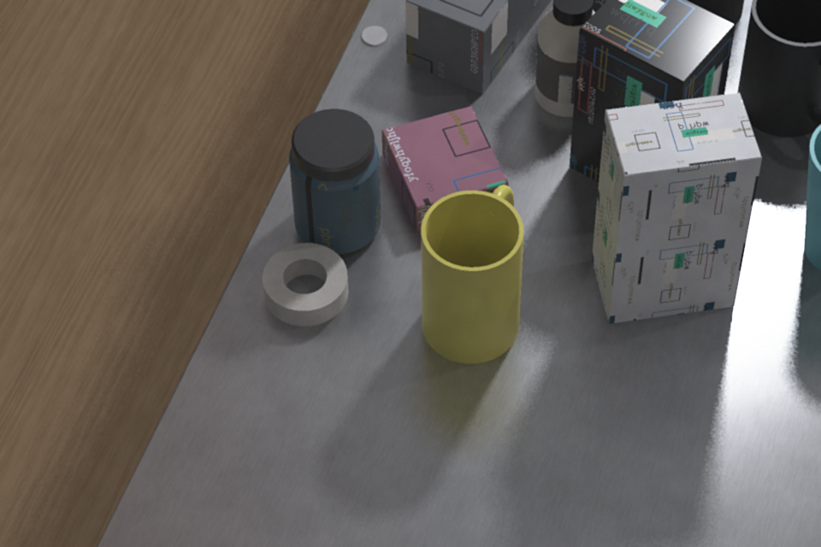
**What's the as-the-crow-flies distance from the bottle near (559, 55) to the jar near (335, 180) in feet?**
0.7ft

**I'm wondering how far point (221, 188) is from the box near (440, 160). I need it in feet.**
3.4ft

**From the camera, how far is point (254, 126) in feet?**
8.8ft

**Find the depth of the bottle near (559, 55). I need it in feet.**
5.4ft

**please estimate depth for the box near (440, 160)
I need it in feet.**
5.4ft

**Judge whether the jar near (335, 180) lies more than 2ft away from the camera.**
yes

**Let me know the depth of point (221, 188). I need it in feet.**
8.6ft

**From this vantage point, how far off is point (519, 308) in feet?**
5.1ft

